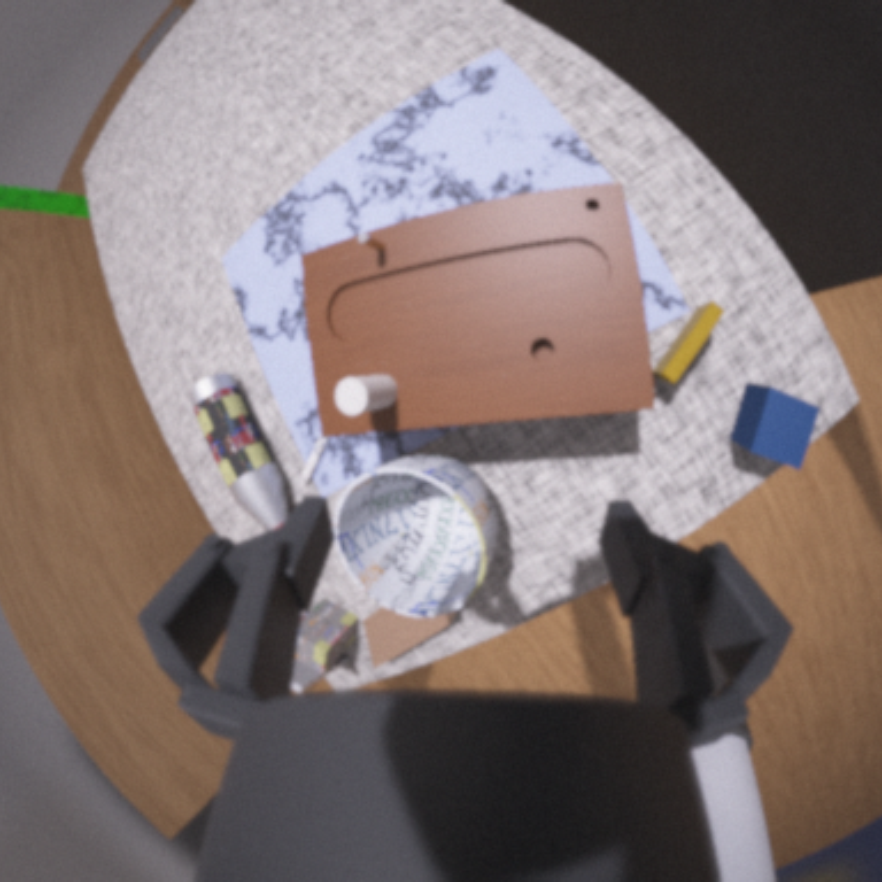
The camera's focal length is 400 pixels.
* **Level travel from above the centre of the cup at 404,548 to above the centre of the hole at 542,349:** 5 inches
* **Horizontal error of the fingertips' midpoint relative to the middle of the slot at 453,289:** 3 inches
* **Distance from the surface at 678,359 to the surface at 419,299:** 6 inches
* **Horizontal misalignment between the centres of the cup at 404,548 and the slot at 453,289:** 6 inches
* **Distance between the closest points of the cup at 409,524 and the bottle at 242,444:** 4 inches
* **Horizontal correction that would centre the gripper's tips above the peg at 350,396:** 3 inches
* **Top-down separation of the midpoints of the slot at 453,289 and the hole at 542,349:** 2 inches
